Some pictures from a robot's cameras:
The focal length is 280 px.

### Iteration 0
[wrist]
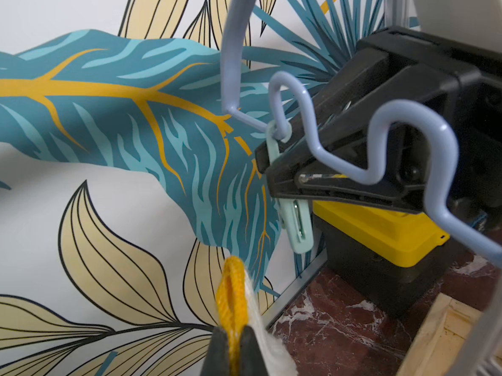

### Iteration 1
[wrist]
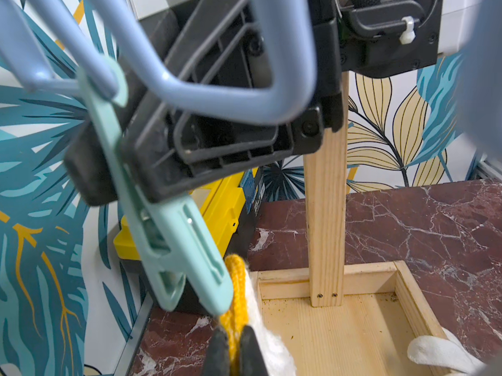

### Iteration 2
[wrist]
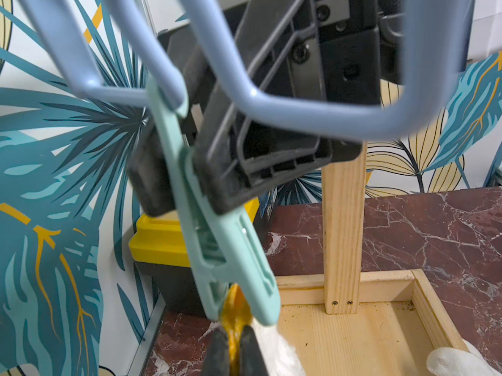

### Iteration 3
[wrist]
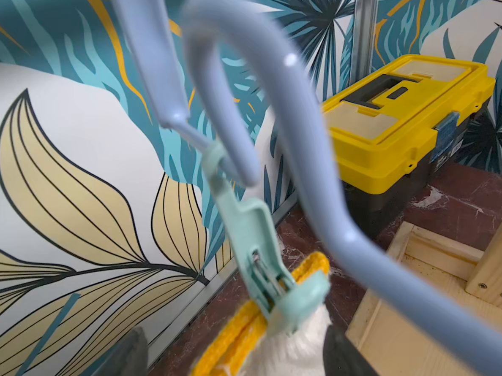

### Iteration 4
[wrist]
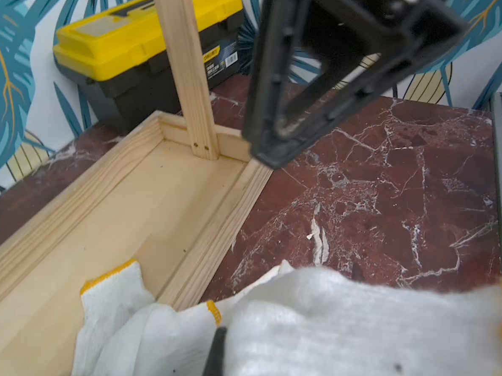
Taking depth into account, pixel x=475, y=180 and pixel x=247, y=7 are 542 millimeters apart.
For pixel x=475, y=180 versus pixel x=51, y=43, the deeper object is pixel x=51, y=43.
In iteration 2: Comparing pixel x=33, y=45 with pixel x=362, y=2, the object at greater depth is pixel x=33, y=45.
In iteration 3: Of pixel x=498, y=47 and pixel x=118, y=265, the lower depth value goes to pixel x=118, y=265.
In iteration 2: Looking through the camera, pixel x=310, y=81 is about 110 millimeters away.
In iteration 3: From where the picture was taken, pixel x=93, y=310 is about 329 millimeters away.
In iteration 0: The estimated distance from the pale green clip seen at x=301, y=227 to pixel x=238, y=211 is 279 millimeters.
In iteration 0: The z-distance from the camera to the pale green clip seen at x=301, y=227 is 161 millimeters.
